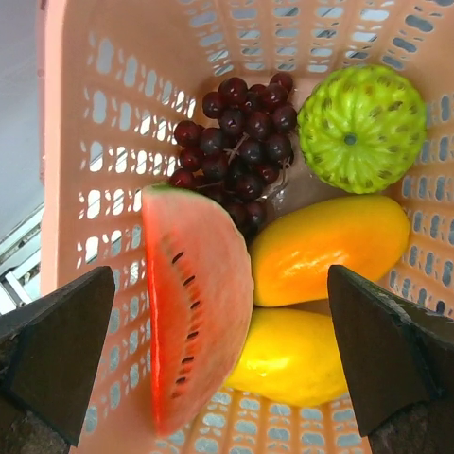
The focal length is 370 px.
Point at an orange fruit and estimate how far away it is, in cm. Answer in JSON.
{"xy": [327, 246], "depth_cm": 22.9}
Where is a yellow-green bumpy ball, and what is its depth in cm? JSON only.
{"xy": [359, 128], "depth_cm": 21.0}
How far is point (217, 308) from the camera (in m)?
0.222
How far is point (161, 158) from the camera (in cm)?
23.9
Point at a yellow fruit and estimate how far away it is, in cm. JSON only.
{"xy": [294, 355], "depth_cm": 24.0}
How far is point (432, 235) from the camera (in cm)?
20.3
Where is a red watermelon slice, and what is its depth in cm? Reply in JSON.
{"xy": [195, 303], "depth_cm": 21.0}
